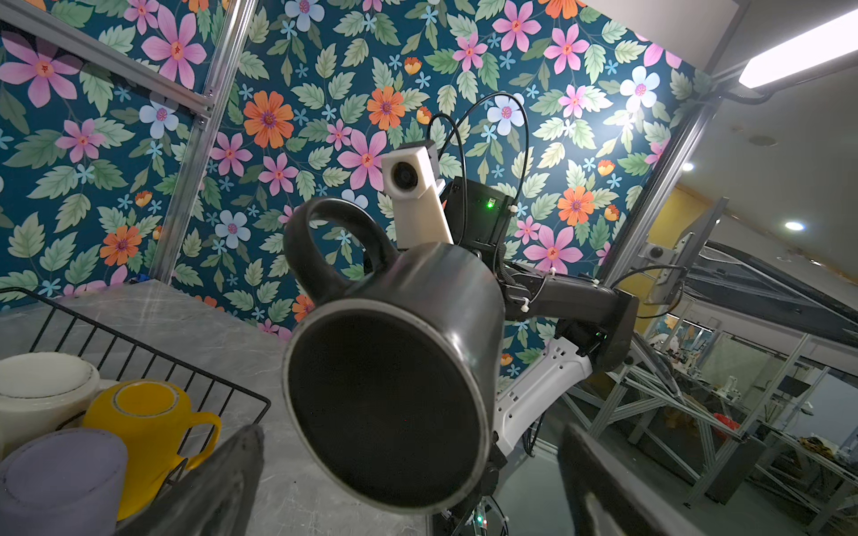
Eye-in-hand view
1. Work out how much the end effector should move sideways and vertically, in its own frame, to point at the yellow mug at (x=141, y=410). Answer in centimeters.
25.4cm left, 14.9cm down
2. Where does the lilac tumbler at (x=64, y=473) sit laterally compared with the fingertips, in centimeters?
22.2cm left
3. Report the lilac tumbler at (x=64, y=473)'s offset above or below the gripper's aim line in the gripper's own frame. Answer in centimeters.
10.7cm down
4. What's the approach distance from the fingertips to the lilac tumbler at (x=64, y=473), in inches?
2.3in
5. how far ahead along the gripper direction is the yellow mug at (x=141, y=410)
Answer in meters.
0.140m
